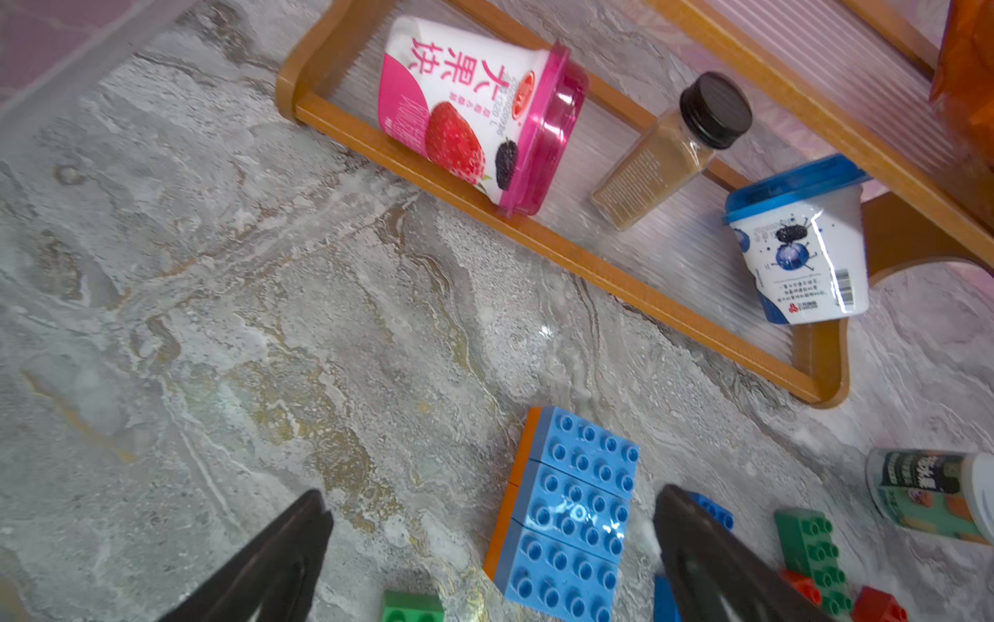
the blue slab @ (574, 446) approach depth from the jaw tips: 4 in
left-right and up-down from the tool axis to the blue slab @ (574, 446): Right by 2 in, down by 3 in
